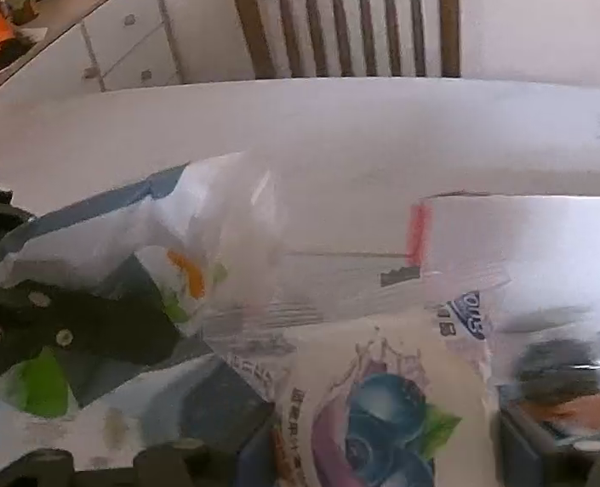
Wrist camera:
Input: camera to pixel (447, 240) distance pls
Output: 12.9 in
Input: Quick check: how far is pixel (100, 81) from pixel (447, 240)?
Output: 40.7 in
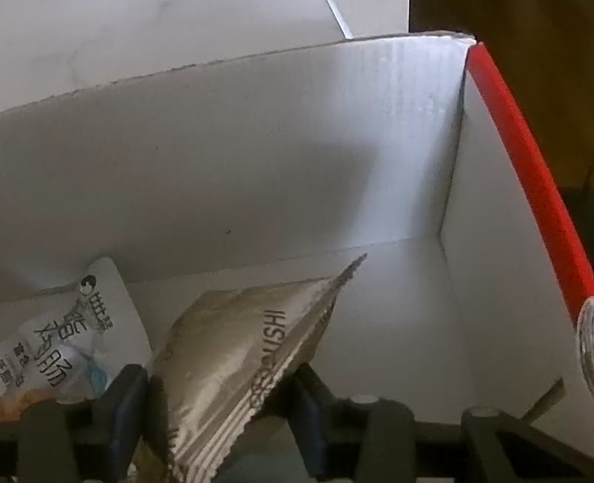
Input: camera to pixel (35, 448) distance pls
Output: 2.7 in
Input: Quick check: how far is pixel (26, 181) from pixel (214, 194)?
Output: 2.7 in
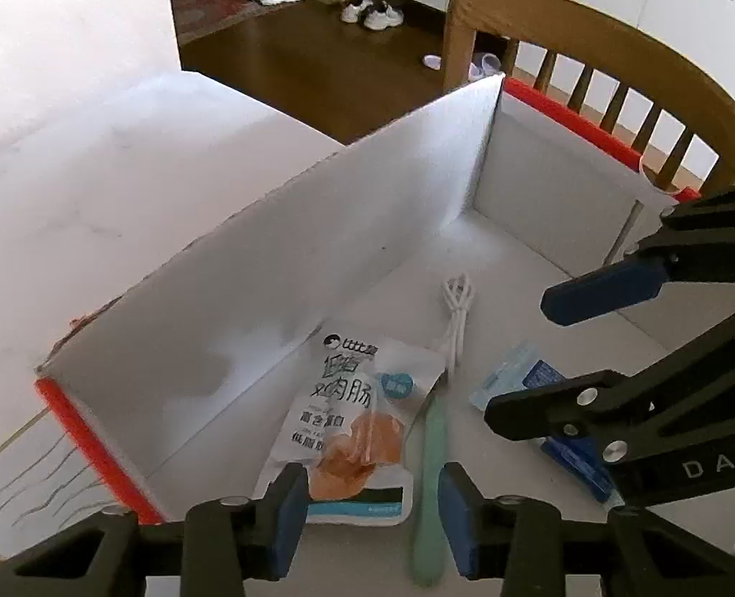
Input: camera to pixel (624, 535) distance pls
Output: 3.1 in
Input: Quick check: how far is pixel (123, 219) from pixel (169, 101)?
Output: 6.0 in
